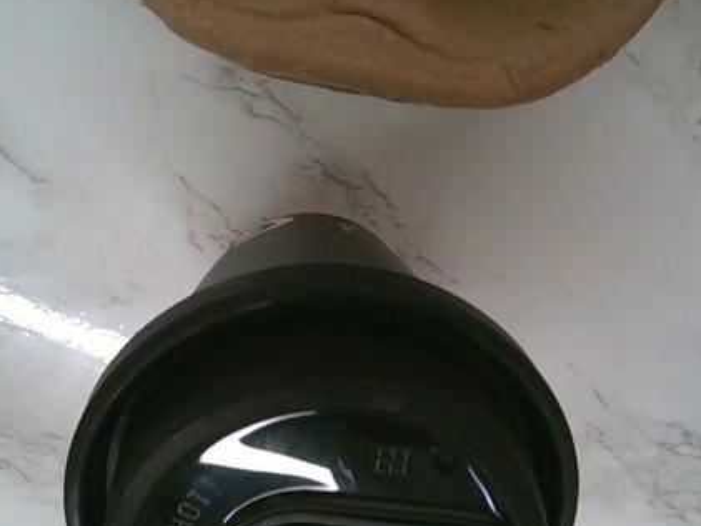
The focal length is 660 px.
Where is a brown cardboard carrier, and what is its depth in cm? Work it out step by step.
Location: (445, 20)
Opposite edges: (167, 22), (643, 22)
Size in the image = 643 - 167 = 476 px
Real size ~ 8.3 cm
Depth = focal length * real size / size in the image = 660 * 8.3 / 476 = 11.5 cm
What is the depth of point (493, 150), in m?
0.20
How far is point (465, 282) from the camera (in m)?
0.21
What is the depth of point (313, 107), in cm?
19.0
